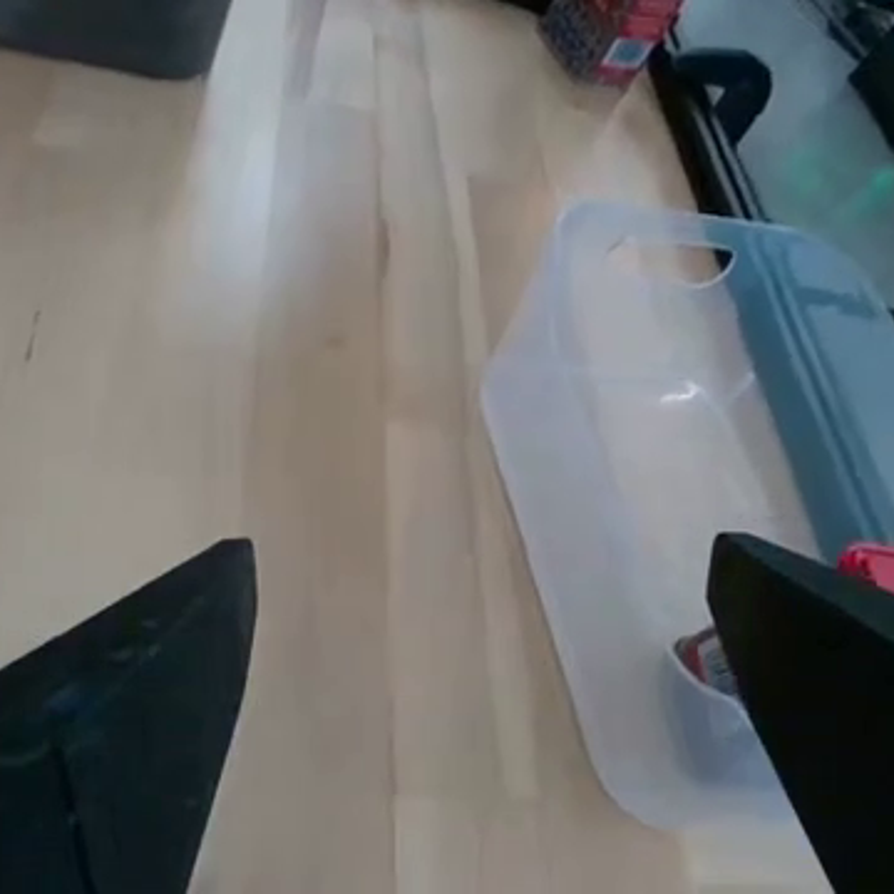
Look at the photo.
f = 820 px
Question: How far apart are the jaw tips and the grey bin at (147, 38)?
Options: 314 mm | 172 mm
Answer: 314 mm

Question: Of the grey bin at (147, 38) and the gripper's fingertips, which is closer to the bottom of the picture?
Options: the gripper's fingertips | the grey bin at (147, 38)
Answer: the gripper's fingertips

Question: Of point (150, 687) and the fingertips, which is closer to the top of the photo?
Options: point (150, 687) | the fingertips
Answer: the fingertips

